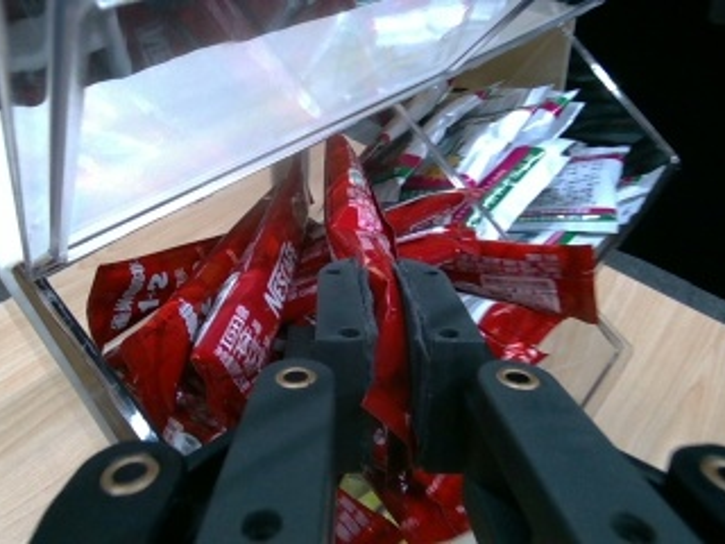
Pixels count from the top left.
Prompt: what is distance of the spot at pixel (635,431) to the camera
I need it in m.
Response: 0.373

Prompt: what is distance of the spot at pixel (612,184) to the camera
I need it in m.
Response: 0.221

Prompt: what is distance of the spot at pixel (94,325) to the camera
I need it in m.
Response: 0.115

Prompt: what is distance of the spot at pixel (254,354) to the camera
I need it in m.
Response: 0.109

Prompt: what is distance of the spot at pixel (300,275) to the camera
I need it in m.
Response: 0.157

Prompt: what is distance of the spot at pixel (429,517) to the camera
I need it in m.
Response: 0.084

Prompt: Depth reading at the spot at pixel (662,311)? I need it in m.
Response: 0.464

